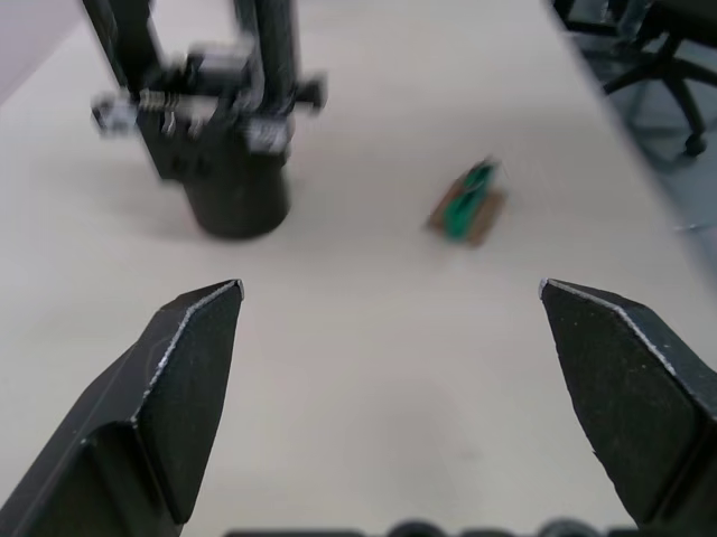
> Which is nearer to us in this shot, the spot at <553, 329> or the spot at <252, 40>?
the spot at <553, 329>
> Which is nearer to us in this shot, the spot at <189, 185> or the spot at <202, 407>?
the spot at <202, 407>
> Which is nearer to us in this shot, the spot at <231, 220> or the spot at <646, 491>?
the spot at <646, 491>
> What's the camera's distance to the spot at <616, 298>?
8.0 centimeters
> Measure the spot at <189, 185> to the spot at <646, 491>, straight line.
18.4 centimeters
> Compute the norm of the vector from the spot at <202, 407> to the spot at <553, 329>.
7.2 centimeters
